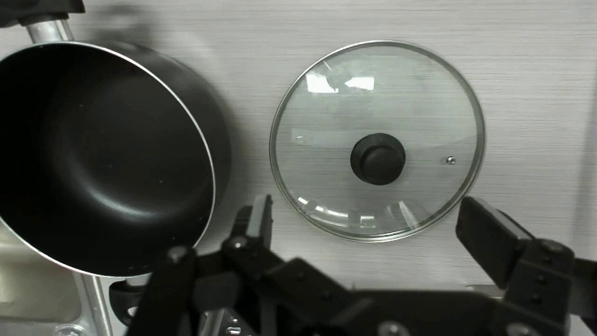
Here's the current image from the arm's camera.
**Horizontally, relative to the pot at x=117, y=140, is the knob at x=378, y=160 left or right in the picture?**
right

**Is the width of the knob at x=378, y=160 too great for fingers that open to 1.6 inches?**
Yes

